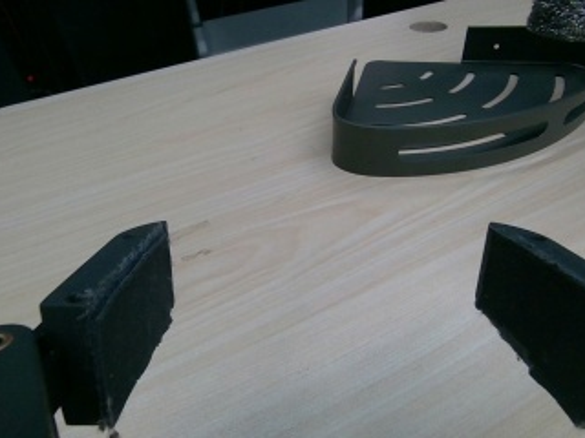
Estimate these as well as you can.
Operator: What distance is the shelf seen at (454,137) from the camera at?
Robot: Around 28.1 cm
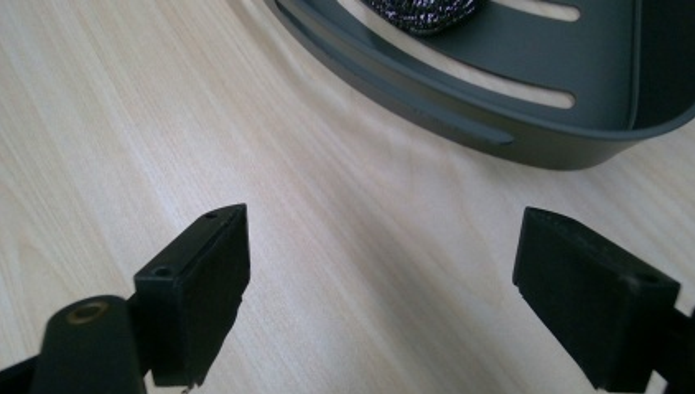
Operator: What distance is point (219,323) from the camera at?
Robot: Around 7.7 cm
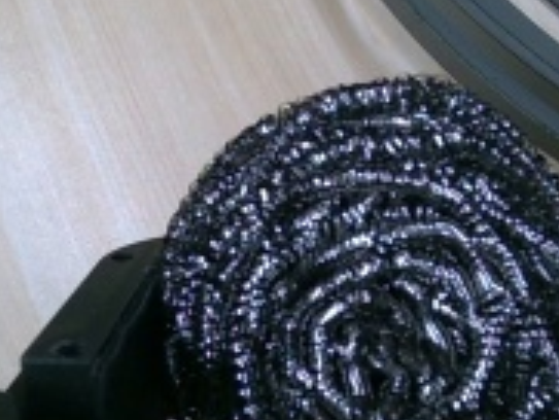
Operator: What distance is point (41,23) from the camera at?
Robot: Around 21.1 cm
